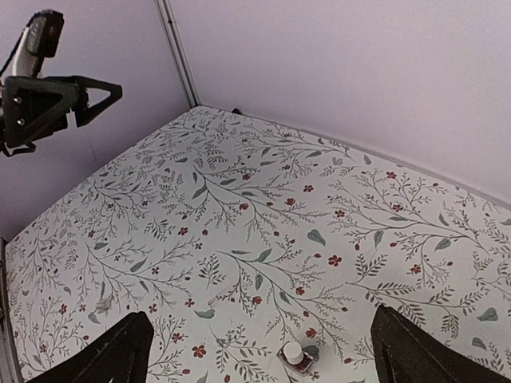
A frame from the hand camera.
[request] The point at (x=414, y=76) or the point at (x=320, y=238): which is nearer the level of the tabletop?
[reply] The point at (x=320, y=238)
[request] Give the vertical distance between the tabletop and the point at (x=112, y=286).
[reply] Around 0 mm
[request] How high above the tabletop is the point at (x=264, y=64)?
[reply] Around 132 mm
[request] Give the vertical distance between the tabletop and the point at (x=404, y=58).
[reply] Around 179 mm
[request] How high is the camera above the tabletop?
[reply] Around 302 mm
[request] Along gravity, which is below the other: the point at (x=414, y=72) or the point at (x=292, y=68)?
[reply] The point at (x=292, y=68)
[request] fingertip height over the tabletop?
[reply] Around 202 mm
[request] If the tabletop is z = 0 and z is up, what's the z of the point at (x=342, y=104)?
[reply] Around 69 mm
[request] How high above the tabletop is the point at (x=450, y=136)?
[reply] Around 67 mm
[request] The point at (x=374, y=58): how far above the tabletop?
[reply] Around 170 mm
